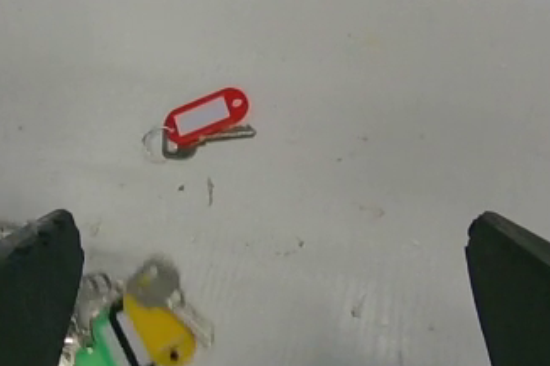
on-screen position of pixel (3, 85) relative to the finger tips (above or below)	above
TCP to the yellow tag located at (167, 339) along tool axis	54 mm
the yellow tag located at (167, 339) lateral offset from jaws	55 mm left
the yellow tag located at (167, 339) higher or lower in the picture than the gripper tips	lower
